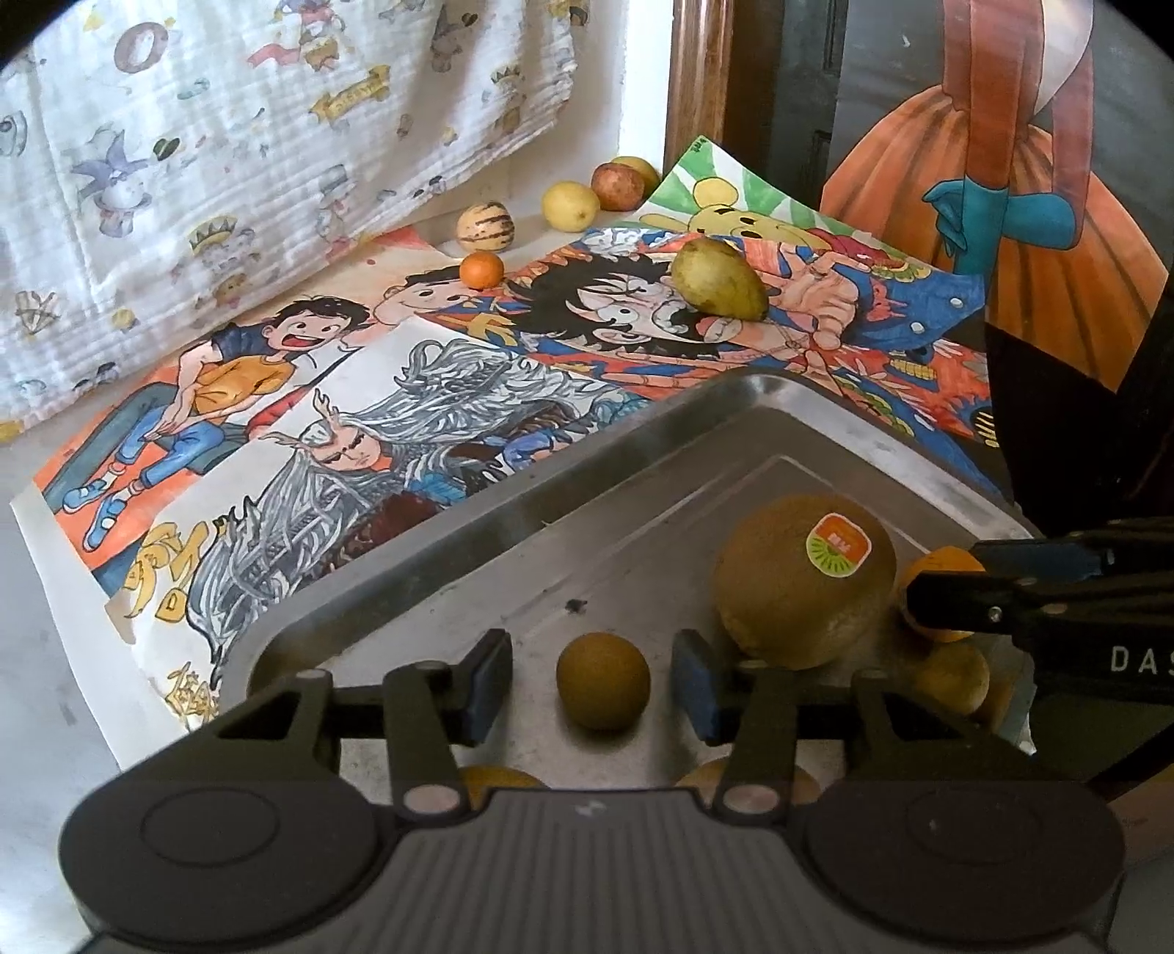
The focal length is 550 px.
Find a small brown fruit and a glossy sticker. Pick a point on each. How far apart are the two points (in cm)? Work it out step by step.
Small brown fruit: at (604, 681), depth ≈ 14.8 cm
Glossy sticker: at (839, 552), depth ≈ 14.7 cm
Offset in the image plane ≈ 7.7 cm
Depth offset = 14.8 − 14.7 = 0.1 cm
Total distance = √(offset in the image plane² + depth offset²) = √(7.7² + 0.1²) = 7.7 cm
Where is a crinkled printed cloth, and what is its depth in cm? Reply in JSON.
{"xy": [221, 147], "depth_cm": 22.7}
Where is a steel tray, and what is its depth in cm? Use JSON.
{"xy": [456, 514], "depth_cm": 19.6}
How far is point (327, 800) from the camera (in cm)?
5.6
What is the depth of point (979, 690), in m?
0.141
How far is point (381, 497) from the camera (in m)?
0.218
